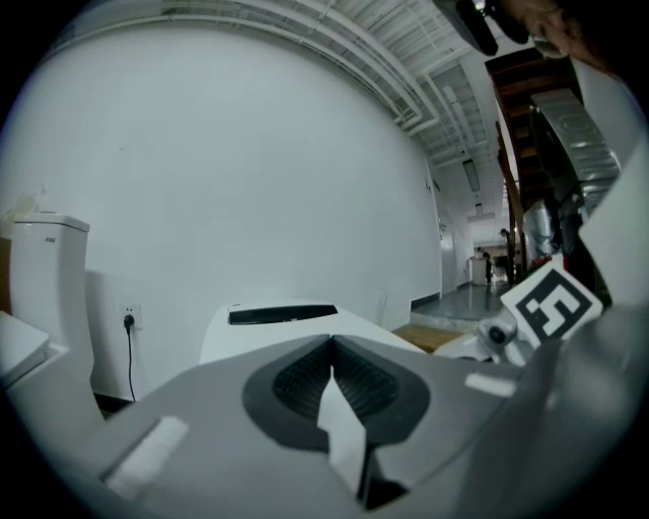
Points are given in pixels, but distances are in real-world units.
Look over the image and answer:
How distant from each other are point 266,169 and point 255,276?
462 mm

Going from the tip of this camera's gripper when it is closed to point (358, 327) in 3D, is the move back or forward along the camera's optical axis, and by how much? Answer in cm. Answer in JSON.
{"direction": "forward", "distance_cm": 26.6}

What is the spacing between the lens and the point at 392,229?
1.113 metres

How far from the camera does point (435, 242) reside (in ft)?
5.622

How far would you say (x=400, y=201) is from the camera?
1.237 m

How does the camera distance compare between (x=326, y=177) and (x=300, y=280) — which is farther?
(x=326, y=177)

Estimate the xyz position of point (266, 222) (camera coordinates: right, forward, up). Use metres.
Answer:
(-0.251, 0.585, 0.146)

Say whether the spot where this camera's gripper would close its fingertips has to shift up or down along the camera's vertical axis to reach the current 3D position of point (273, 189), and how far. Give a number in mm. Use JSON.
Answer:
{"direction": "up", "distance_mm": 355}

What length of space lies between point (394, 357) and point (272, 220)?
0.632m

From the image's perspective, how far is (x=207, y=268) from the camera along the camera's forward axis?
0.450 meters

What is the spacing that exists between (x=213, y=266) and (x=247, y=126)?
659 millimetres

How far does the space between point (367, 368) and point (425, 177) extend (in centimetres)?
251.1

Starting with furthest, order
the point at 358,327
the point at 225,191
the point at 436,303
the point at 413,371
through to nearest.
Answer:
1. the point at 436,303
2. the point at 225,191
3. the point at 358,327
4. the point at 413,371

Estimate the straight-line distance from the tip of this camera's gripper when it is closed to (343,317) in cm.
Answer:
34.3

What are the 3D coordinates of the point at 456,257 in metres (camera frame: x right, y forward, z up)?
(2.467, 2.438, 0.011)

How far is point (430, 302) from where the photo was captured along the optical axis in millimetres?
1494

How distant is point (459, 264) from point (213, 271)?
391.7cm

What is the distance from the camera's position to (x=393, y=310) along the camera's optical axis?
1047mm

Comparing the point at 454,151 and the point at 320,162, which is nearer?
the point at 320,162

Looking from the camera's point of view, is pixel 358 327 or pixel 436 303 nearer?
pixel 358 327

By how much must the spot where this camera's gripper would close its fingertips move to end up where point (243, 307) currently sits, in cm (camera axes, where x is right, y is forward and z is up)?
(-22.6, 24.6, -7.4)

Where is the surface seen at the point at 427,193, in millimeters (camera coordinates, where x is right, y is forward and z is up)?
(1324, 1749, 878)

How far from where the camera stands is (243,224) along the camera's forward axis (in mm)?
534

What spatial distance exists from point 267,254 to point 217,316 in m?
0.317

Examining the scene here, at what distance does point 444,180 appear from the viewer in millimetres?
2581

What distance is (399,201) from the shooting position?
1.225m

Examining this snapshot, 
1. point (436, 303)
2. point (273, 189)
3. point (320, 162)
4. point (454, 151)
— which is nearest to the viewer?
point (273, 189)
